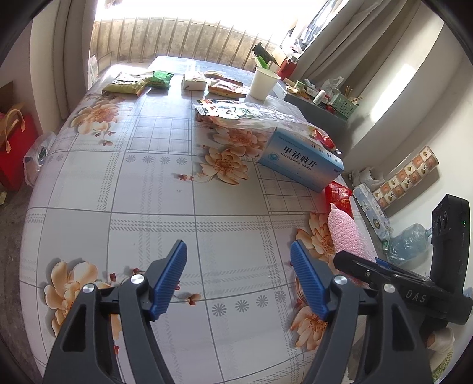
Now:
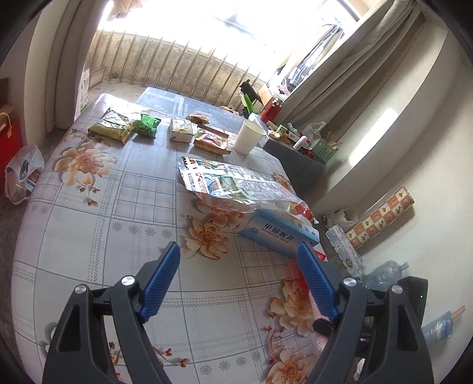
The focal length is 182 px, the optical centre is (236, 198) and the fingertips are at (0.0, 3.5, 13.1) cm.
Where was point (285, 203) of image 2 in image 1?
[303, 127]
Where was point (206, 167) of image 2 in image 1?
[221, 103]
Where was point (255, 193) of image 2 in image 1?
[271, 119]
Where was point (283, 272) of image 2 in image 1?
[308, 204]
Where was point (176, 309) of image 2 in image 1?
[188, 233]
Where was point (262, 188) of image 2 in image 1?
[279, 117]
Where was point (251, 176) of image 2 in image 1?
[267, 110]
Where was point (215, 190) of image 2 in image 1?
[229, 115]
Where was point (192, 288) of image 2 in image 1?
[207, 212]
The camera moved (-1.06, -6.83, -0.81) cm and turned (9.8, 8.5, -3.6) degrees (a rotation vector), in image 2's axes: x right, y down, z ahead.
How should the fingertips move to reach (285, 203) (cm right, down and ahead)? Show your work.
Match in image 1: (303, 127)
Lens distortion: too large to triangulate
Depth ≈ 29.5 cm
Right of the camera ≈ 8.2 cm
Down from the camera ≈ 0.8 cm
From the fingertips = (right, down, depth) - fingertips = (8.2, 0.8, 29.5) - (0.0, 3.5, 13.1) = (8.2, -2.7, 16.4) cm
Between the fingers? no
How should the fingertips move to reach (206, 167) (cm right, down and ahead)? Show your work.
Match in image 1: (221, 103)
Lens distortion: too large to triangulate
Depth ≈ 32.3 cm
Right of the camera ≈ -5.4 cm
Down from the camera ≈ -5.7 cm
From the fingertips = (right, down, depth) - fingertips = (-5.4, -5.7, 32.3) - (0.0, 3.5, 13.1) = (-5.4, -9.2, 19.2) cm
Between the fingers? no
